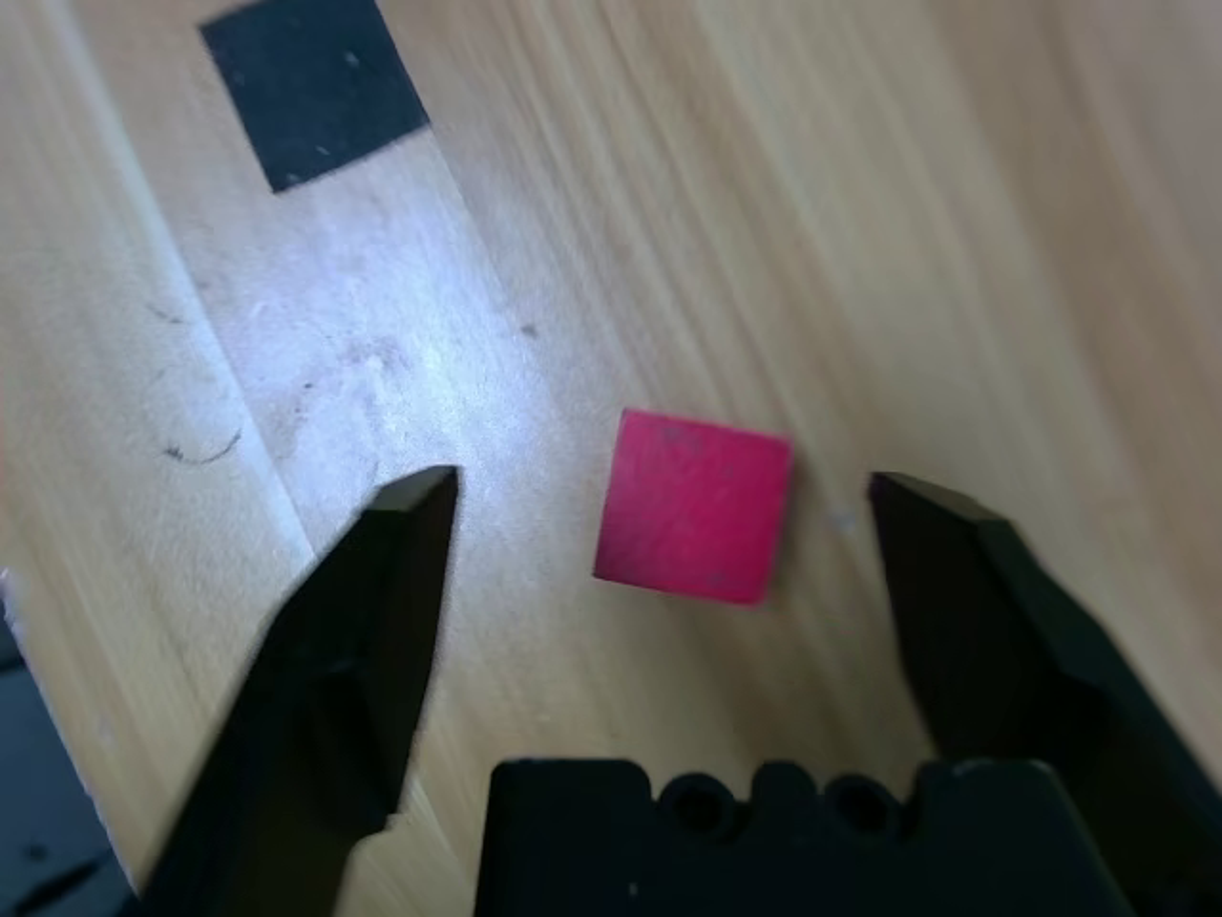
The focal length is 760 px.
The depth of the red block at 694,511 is 17.7 cm.
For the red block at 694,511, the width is 4.1 cm.
